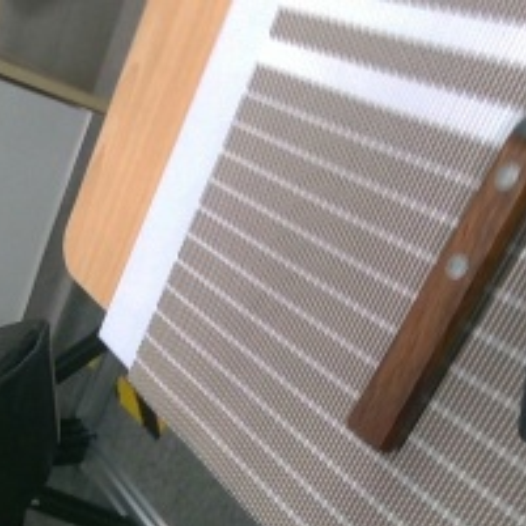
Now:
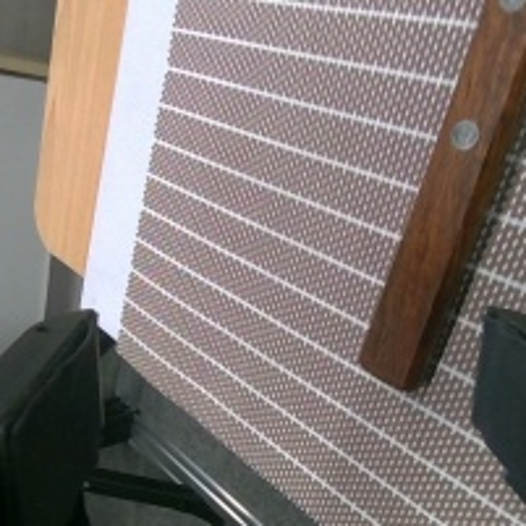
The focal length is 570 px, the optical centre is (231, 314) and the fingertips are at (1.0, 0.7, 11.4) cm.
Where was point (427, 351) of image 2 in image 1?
[402, 424]
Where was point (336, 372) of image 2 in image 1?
[324, 429]
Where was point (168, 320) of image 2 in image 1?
[182, 360]
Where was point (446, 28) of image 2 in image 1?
[453, 183]
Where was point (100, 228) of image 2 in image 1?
[133, 270]
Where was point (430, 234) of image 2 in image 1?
[420, 333]
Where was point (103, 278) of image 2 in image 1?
[126, 313]
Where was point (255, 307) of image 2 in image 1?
[263, 363]
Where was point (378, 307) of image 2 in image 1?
[369, 382]
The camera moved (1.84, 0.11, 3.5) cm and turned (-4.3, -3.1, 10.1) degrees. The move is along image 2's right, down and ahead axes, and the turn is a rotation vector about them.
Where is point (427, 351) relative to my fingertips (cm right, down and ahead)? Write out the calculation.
Same point in image 1: (402, 424)
Lens distortion: small
With the camera's turn undone = (402, 424) rotated by (4.3, 3.1, -10.1) degrees = (447, 347)
Parallax in x = 447 − 427 = 20 px
Pixels from centre = 447 − 231 = 216 px
Depth = (focal length × move right − pixels from centre × move ahead) ÷ parallax = (570 × 1.84 − 216 × 3.5) ÷ 20 = (1048.8 − 756) ÷ 20 = 292.8 ÷ 20 = 14.6 cm
Right of the camera = (x − centre x) × depth ÷ focal length = (427 − 231) × 14.6 ÷ 570 = 5.0 cm
Down from the camera = (y − centre y) × depth ÷ focal length = (351 − 314) × 14.6 ÷ 570 = 0.9 cm
Offset = (right, down, depth) − fingertips = (5.0, 0.9, 14.6) − (1.0, 0.7, 11.4) = (4.0, 0.2, 3.2) cm
If I closed now, would that point be between the fingertips? no
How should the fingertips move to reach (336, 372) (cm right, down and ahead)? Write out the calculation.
Same point in image 1: (324, 429)
Lens distortion: small
With the camera's turn undone = (324, 429) rotated by (4.3, 3.1, -10.1) degrees = (370, 366)
Parallax in x = 370 − 336 = 34 px
Pixels from centre = 370 − 231 = 139 px
Depth = (focal length × move right − pixels from centre × move ahead) ÷ parallax = (570 × 1.84 − 139 × 3.5) ÷ 34 = (1048.8 − 486.5) ÷ 34 = 562.3 ÷ 34 = 16.5 cm
Right of the camera = (x − centre x) × depth ÷ focal length = (336 − 231) × 16.5 ÷ 570 = 3.0 cm
Down from the camera = (y − centre y) × depth ÷ focal length = (372 − 314) × 16.5 ÷ 570 = 1.7 cm
Offset = (right, down, depth) − fingertips = (3.0, 1.7, 16.5) − (1.0, 0.7, 11.4) = (2.0, 1.0, 5.1) cm
If I closed now, would that point be between the fingertips? no
